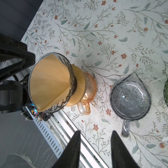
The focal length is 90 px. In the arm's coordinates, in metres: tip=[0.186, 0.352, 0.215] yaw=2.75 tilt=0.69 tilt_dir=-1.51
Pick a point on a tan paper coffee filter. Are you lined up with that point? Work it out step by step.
Tan paper coffee filter: at (49, 81)
Spot straight below the gripper: (117, 109)
Error right in the picture ≈ -0.139 m
Error up in the picture ≈ 0.069 m
Picture right, in the arm's axes = (cos(yaw), sin(yaw)) = (cos(2.75), sin(2.75)) = (-0.924, 0.382)
Picture up, in the arm's axes = (-sin(yaw), cos(yaw)) = (-0.382, -0.924)
Move = error right × picture right + error up × picture up = -0.139 × (-0.924, 0.382) + 0.069 × (-0.382, -0.924) = (0.102, -0.117) m
Target = tip + move = (0.186, 0.352) + (0.102, -0.117) = (0.288, 0.235) m
Length of the move = √(0.102² + (-0.117)²) = 0.155 m
Lined up (within 0.02 m)? 0.155 ≥ 0.02, so no
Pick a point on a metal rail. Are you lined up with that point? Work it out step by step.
Metal rail: at (68, 123)
Spot straight below the gripper: (117, 109)
Error right in the picture ≈ -0.179 m
Error up in the picture ≈ -0.054 m
Picture right, in the arm's axes = (cos(yaw), sin(yaw)) = (cos(2.75), sin(2.75)) = (-0.924, 0.382)
Picture up, in the arm's axes = (-sin(yaw), cos(yaw)) = (-0.382, -0.924)
Move = error right × picture right + error up × picture up = -0.179 × (-0.924, 0.382) + (-0.054) × (-0.382, -0.924) = (0.186, -0.018) m
Target = tip + move = (0.186, 0.352) + (0.186, -0.018) = (0.372, 0.334) m
Length of the move = √(0.186² + (-0.018)²) = 0.187 m
Lined up (within 0.02 m)? 0.187 ≥ 0.02, so no
